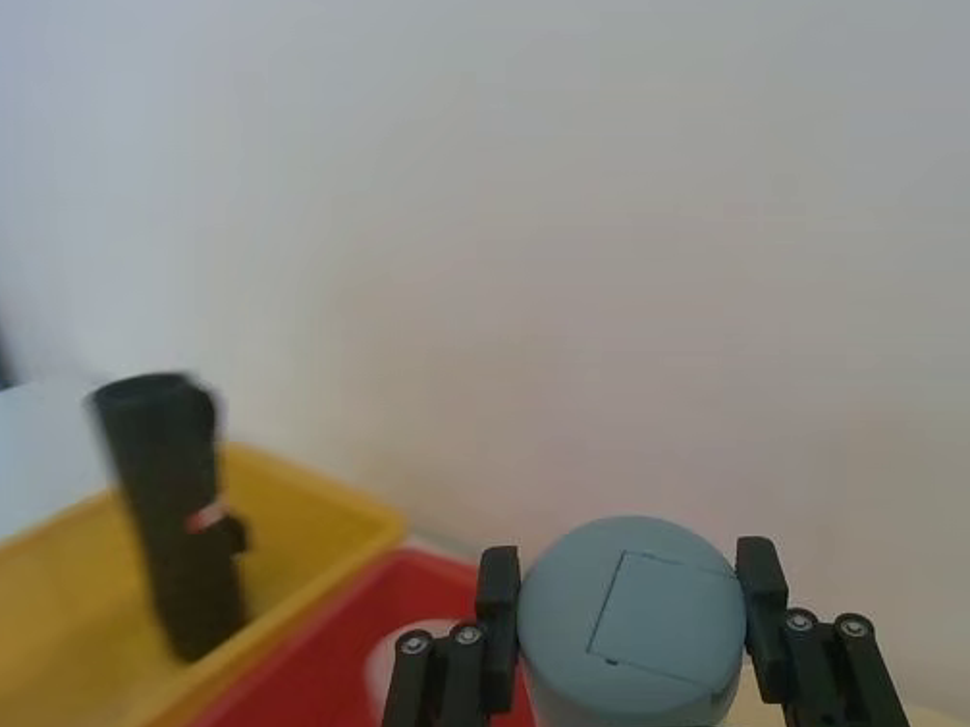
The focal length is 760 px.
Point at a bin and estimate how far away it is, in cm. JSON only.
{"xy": [99, 662], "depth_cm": 42.4}
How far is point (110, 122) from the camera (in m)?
0.531
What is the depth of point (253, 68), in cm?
43.1
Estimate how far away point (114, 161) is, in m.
0.551
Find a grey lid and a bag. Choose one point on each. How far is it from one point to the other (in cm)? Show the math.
Grey lid: pixel (625, 621), depth ≈ 15.7 cm
Bag: pixel (168, 515), depth ≈ 38.2 cm
Difference in the image plane ≈ 22.2 cm
Depth difference = 38.2 − 15.7 = 22.5 cm
Straight-line distance = √(difference in the image plane² + depth difference²) = √(22.2² + 22.5²) = 31.6 cm
